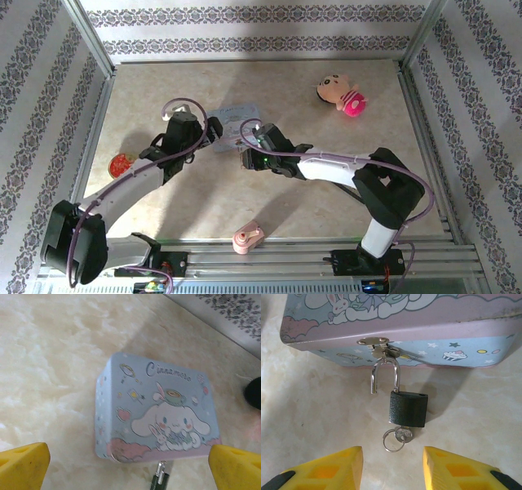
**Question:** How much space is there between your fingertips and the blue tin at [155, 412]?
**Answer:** Approx. 10.9 centimetres

